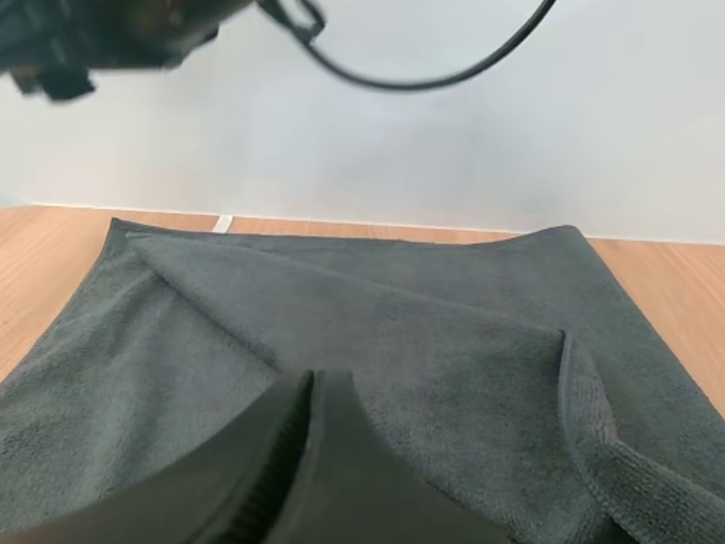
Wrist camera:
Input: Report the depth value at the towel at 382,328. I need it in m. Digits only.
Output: 0.366
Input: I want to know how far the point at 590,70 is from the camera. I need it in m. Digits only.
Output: 0.412
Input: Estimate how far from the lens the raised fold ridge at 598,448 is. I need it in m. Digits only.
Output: 0.276
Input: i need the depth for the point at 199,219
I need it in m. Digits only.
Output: 0.488
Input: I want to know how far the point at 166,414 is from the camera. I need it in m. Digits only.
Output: 0.298
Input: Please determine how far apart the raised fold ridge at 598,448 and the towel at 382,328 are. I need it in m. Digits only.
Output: 0.146
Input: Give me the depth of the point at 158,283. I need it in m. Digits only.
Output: 0.398
